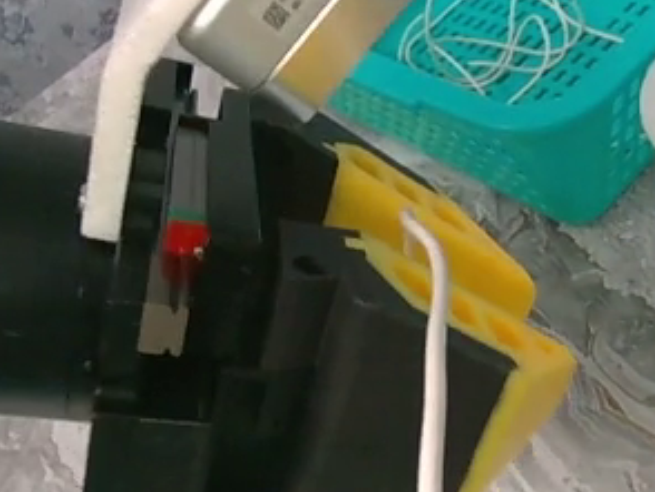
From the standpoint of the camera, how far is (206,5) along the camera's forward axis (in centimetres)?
13.4

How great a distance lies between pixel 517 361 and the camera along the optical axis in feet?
0.520

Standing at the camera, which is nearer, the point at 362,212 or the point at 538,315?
the point at 362,212

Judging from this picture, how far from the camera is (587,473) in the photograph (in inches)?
12.31

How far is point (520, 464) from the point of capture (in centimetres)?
32.6

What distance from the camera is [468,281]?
0.665 feet

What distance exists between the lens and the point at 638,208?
1.248 feet

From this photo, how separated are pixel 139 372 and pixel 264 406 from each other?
0.024 metres

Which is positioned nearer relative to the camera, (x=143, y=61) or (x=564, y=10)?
(x=143, y=61)

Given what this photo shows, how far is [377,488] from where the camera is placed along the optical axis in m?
0.161

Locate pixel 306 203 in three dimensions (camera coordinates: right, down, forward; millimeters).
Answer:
(-4, -9, 192)

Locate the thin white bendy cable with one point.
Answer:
[428,473]

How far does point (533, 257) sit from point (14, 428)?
0.880 feet

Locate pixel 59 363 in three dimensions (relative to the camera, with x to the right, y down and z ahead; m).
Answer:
(-0.046, 0.020, 0.154)

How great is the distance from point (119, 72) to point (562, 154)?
0.728 ft

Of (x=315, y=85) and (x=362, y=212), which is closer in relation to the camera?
(x=315, y=85)

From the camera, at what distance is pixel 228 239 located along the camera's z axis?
0.461ft
